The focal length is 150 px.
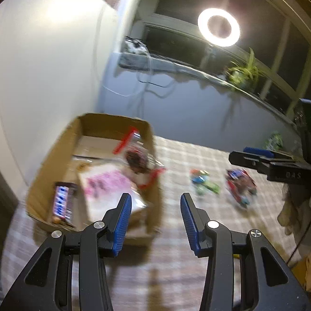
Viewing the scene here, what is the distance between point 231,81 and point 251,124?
1.101 ft

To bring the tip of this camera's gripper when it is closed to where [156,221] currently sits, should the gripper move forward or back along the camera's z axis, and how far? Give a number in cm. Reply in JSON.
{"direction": "forward", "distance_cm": 3.8}

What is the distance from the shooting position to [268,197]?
12.92 inches

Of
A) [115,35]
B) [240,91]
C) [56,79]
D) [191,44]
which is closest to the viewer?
[56,79]

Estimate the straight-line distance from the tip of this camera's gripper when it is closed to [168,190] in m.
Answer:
0.15

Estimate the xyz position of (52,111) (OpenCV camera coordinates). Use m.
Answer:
(-0.233, -0.101, 0.264)

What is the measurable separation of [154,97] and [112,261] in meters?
0.72

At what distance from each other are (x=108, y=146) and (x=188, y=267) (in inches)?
11.45

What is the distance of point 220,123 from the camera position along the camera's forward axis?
0.81 metres

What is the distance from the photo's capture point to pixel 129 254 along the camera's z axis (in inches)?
6.56

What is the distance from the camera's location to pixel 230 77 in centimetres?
64.3

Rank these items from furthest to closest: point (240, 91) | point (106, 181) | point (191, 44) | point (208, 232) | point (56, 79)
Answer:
1. point (191, 44)
2. point (240, 91)
3. point (56, 79)
4. point (106, 181)
5. point (208, 232)

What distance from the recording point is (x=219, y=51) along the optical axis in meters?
1.11

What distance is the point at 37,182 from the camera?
0.15 meters

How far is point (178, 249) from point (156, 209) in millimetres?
78

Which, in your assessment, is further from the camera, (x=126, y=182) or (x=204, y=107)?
(x=204, y=107)

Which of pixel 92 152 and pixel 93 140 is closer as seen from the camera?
pixel 92 152

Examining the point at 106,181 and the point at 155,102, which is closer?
the point at 106,181

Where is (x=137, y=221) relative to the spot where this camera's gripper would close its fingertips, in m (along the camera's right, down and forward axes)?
(-0.027, 0.058, 0.071)

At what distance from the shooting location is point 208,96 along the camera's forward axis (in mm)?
715

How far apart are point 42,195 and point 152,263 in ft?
0.60

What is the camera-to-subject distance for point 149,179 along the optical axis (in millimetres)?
218

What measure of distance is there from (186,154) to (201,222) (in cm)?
31.2

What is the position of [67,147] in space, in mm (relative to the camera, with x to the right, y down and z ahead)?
(-172, -16, 252)

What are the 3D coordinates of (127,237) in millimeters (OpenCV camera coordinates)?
(-28, 83, 131)

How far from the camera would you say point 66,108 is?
0.33 metres

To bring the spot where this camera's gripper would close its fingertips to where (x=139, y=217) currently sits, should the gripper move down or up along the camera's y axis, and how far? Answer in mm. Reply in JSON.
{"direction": "down", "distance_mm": 51}
